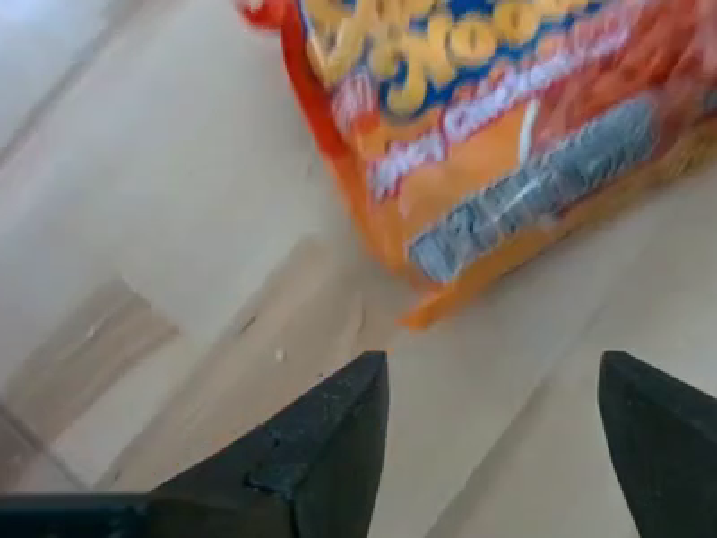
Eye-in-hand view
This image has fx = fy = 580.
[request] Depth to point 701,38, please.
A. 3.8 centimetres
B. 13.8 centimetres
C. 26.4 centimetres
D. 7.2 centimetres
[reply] B.
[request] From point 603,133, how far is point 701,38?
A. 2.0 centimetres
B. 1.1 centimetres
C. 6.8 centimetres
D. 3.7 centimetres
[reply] D.
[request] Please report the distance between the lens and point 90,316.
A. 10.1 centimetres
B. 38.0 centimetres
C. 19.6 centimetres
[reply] C.
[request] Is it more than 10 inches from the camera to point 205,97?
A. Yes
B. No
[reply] B.
